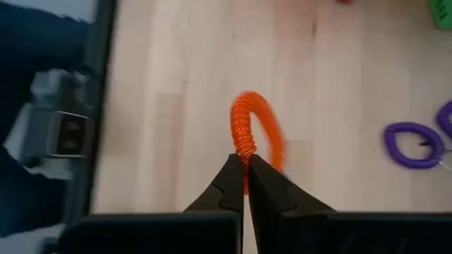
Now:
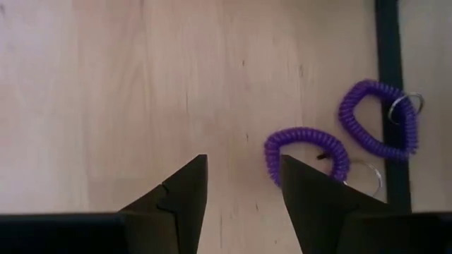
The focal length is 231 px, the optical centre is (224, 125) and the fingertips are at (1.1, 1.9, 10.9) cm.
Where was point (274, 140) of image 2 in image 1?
[393, 128]
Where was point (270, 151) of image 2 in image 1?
[389, 134]
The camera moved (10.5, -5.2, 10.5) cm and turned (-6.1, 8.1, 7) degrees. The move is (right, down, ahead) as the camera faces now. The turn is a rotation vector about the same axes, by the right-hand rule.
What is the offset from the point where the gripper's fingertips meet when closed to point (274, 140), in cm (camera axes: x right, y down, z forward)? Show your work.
Same point in image 1: (393, 128)
Lens distortion: small
Without the rotation = (393, 128) rotated by (6.1, -8.1, -7) degrees = (346, 87)
Disparity in x = 346 - 274 = 72 px
Pixels from centre = 346 - 224 = 122 px
Depth = (focal length * move right - pixels from centre * move ahead) / disparity = (231 * 10.5 - 122 * 10.5) / 72 = (2425.5 - 1281) / 72 = 1144.5 / 72 = 15.9 cm
Right of the camera = (x - centre x) * depth / focal length = (274 - 224) * 15.9 / 231 = 3.4 cm
Down from the camera = (y - centre y) * depth / focal length = (140 - 125) * 15.9 / 231 = 1.0 cm
Offset = (right, down, depth) - fingertips = (3.4, 1.0, 15.9) - (1.1, 1.9, 10.9) = (2.3, -0.9, 5.0) cm
Between the fingers? no
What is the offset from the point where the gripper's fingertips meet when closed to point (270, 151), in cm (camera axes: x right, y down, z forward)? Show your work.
Same point in image 1: (389, 134)
Lens distortion: small
Without the rotation = (389, 134) rotated by (6.1, -8.1, -7) degrees = (343, 93)
Disparity in x = 343 - 270 = 73 px
Pixels from centre = 343 - 224 = 119 px
Depth = (focal length * move right - pixels from centre * move ahead) / disparity = (231 * 10.5 - 119 * 10.5) / 73 = (2425.5 - 1249.5) / 73 = 1176 / 73 = 16.1 cm
Right of the camera = (x - centre x) * depth / focal length = (270 - 224) * 16.1 / 231 = 3.2 cm
Down from the camera = (y - centre y) * depth / focal length = (151 - 125) * 16.1 / 231 = 1.8 cm
Offset = (right, down, depth) - fingertips = (3.2, 1.8, 16.1) - (1.1, 1.9, 10.9) = (2.1, -0.1, 5.2) cm
Between the fingers? no
